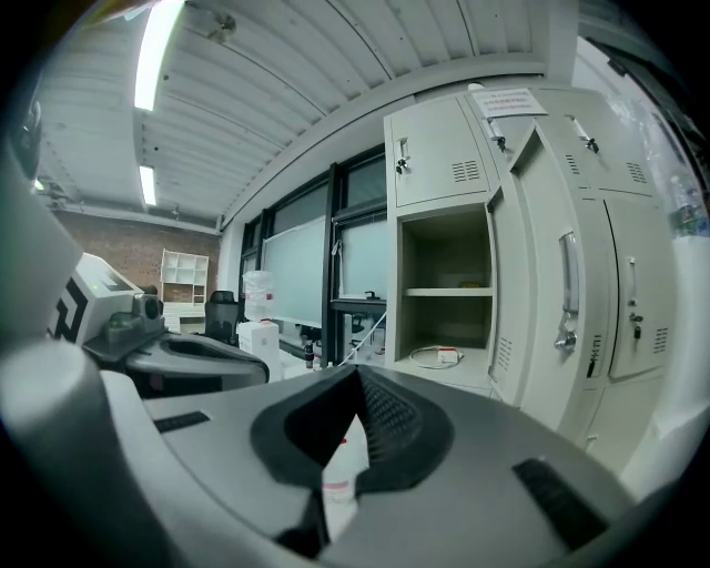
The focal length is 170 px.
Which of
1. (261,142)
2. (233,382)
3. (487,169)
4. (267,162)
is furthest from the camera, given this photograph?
(267,162)

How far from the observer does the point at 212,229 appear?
3.276 metres

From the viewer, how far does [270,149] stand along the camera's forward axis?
1.670 metres

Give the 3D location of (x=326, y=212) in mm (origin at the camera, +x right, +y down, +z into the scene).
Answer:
(-329, -741, 1647)

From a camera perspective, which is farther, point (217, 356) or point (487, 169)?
point (487, 169)

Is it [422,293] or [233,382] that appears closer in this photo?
[233,382]

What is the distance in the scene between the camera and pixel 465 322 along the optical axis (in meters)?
0.683

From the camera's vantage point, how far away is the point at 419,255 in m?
0.791

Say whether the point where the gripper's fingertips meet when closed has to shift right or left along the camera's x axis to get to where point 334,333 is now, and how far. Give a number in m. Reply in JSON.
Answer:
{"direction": "left", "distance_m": 0.231}

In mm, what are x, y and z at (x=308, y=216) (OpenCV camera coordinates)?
(-640, -868, 2041)

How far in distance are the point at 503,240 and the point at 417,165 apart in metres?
0.331

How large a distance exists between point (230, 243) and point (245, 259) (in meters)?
0.498

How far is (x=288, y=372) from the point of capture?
1450 mm

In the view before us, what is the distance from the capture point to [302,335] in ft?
6.648

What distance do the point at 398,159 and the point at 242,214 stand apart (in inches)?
144.44

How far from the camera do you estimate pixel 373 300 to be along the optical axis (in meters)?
1.333

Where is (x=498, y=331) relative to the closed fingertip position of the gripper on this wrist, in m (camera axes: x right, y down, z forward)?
(0.323, 0.054, 0.200)

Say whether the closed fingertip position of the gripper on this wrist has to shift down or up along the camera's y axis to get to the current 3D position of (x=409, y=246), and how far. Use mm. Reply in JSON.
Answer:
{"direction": "up", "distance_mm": 186}

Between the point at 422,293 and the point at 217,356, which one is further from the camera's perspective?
the point at 422,293

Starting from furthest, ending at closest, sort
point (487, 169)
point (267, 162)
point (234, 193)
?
1. point (234, 193)
2. point (267, 162)
3. point (487, 169)

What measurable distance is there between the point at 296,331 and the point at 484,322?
2.074m

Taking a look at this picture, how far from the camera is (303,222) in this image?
6.906 ft

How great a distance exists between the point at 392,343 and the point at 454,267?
0.506 m

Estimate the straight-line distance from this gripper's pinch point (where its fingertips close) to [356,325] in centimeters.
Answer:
153.8

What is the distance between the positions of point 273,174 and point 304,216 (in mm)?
745

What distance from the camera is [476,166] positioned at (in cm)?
33.9

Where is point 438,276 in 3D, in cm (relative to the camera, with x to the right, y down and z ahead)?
(38.7, -3.4, 76.4)
